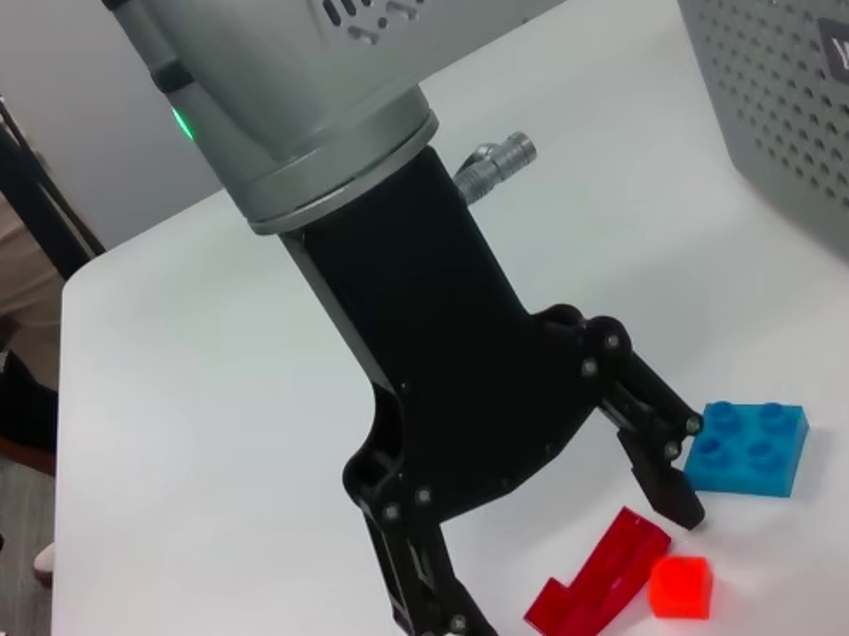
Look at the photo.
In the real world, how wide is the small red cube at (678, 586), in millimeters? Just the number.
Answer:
17
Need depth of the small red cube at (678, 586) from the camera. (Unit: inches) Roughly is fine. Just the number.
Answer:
12
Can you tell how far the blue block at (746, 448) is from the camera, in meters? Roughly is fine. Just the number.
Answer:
0.34
